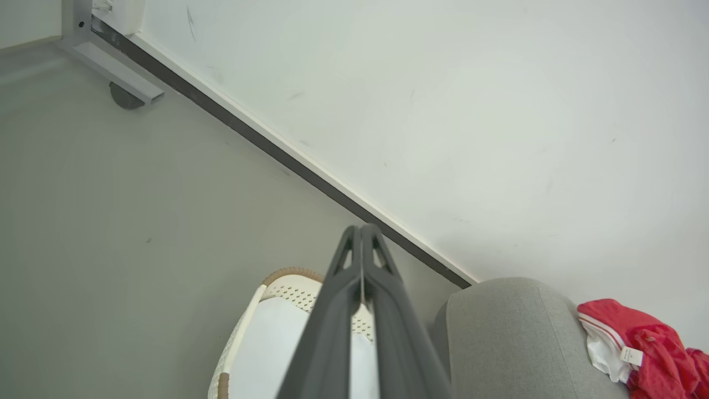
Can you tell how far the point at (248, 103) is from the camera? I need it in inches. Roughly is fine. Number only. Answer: 27
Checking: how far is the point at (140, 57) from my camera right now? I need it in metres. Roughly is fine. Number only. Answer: 0.63
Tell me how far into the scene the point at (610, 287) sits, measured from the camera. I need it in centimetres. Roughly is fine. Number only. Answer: 88
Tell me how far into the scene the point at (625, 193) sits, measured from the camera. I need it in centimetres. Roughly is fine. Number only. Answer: 66
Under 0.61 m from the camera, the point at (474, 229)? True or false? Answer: false
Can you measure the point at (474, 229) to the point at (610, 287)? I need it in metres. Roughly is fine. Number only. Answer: 0.54
